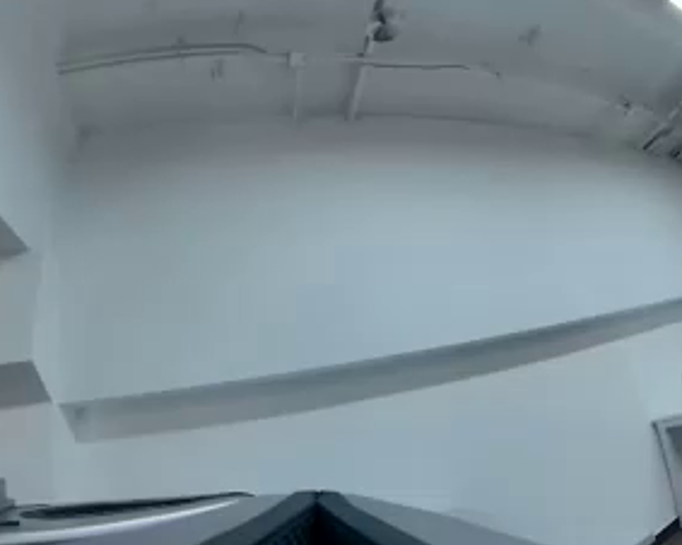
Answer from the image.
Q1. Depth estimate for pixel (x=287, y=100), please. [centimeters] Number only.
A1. 220.4

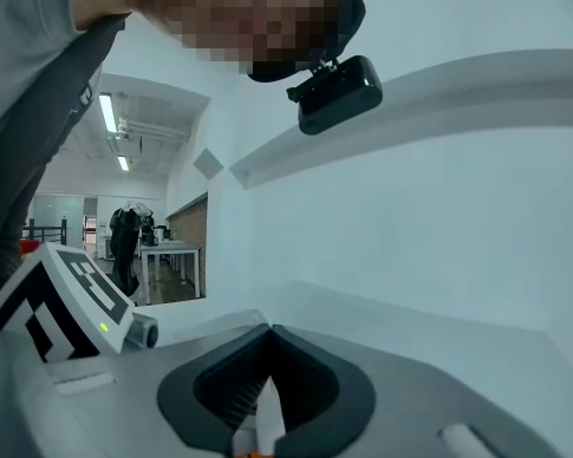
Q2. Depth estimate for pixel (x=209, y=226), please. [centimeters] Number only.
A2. 152.2

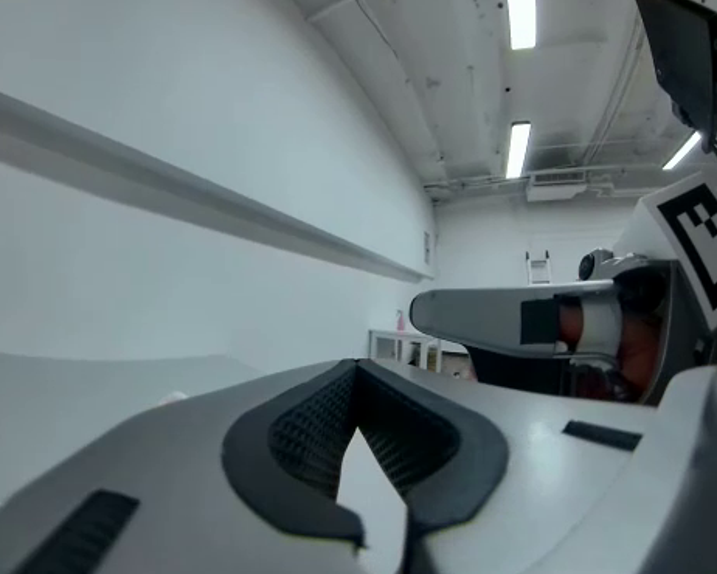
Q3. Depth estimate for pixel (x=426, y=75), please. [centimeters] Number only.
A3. 181.3

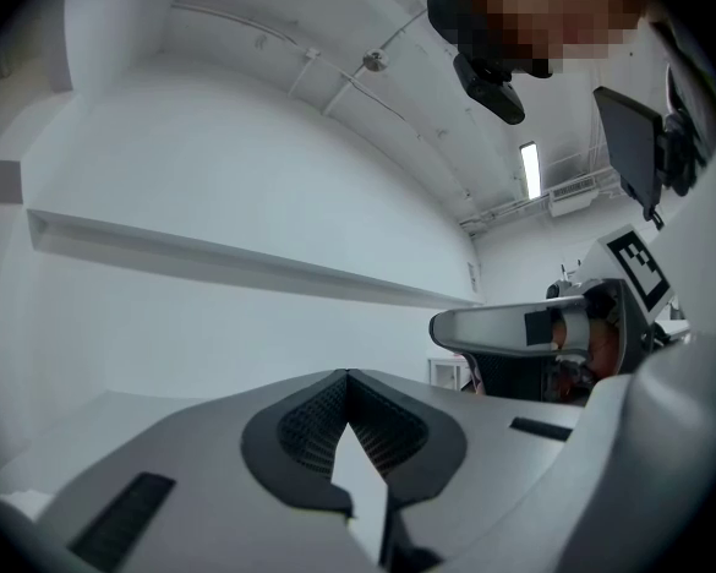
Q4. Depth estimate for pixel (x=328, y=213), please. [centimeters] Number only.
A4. 122.3

